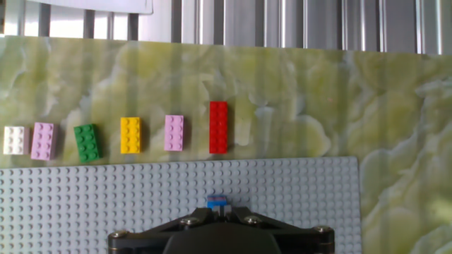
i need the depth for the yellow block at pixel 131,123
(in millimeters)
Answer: 278
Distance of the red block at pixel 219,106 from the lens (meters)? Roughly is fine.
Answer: 0.28
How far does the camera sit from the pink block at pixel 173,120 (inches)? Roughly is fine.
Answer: 11
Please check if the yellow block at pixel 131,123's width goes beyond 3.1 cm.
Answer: no
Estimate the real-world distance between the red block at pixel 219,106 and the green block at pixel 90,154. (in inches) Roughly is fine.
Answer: 5
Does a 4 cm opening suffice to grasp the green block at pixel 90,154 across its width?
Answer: yes
